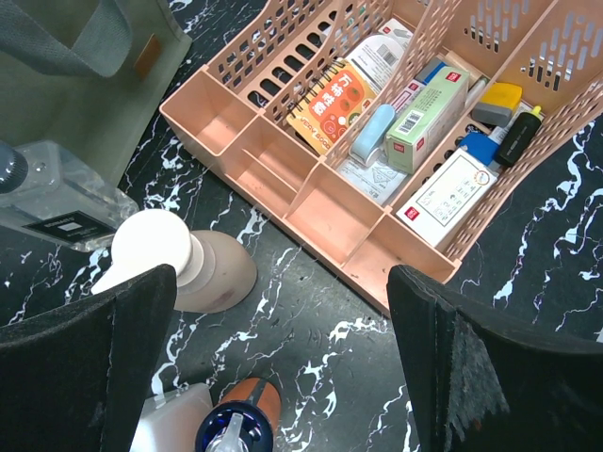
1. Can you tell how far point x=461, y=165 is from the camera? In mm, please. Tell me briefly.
From the viewpoint of this photo, point x=461, y=165 is 411mm away.
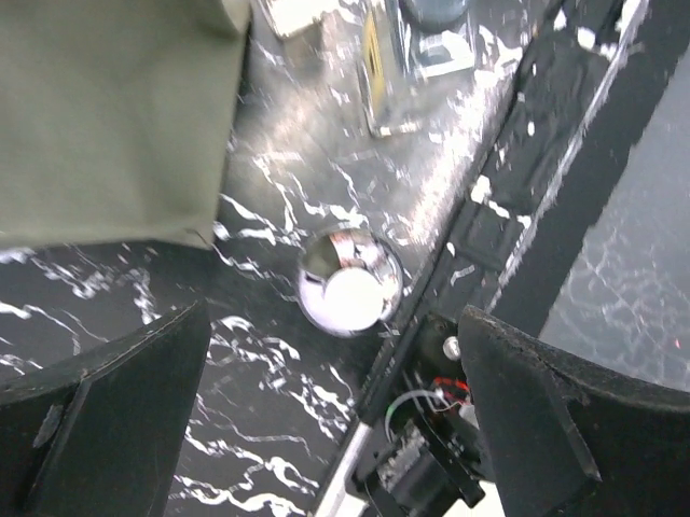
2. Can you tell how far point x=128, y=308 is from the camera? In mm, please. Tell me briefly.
From the viewpoint of this photo, point x=128, y=308 is 390mm away.
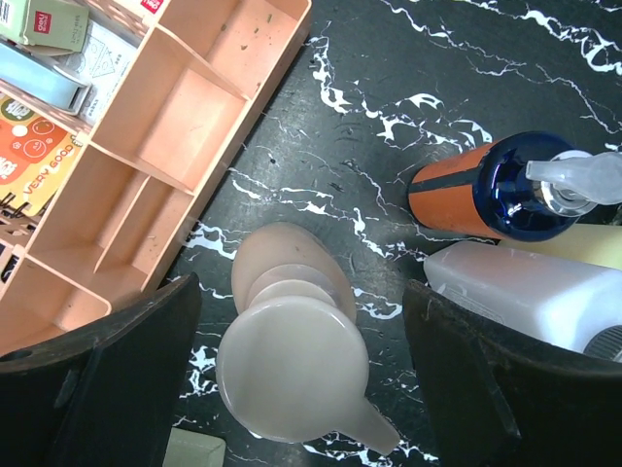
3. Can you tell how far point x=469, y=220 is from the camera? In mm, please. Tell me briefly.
From the viewpoint of this photo, point x=469, y=220 is 215mm away.
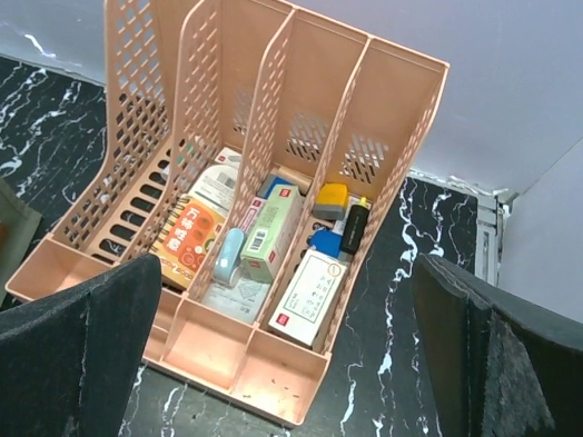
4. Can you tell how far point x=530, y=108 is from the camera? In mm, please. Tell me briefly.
From the viewpoint of this photo, point x=530, y=108 is 566mm away.
